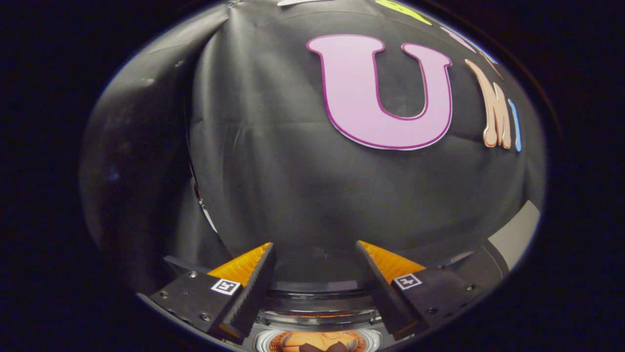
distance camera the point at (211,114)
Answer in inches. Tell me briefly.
The depth of the point at (211,114) is 7.6 inches.

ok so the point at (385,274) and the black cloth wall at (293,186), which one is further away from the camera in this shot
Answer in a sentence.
Between the point at (385,274) and the black cloth wall at (293,186), the object deeper in the scene is the black cloth wall at (293,186).

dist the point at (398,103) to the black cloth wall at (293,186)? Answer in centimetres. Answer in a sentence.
The straight-line distance between the point at (398,103) and the black cloth wall at (293,186) is 28.0 centimetres.

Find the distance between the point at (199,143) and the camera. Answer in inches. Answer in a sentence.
Along the camera's viewing axis, the point at (199,143) is 8.1 inches out.

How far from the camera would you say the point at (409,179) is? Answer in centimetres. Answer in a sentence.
Measured from the camera, the point at (409,179) is 29.9 centimetres away.

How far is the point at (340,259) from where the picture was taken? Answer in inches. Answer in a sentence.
Relative to the camera, the point at (340,259) sits at a depth of 15.1 inches.

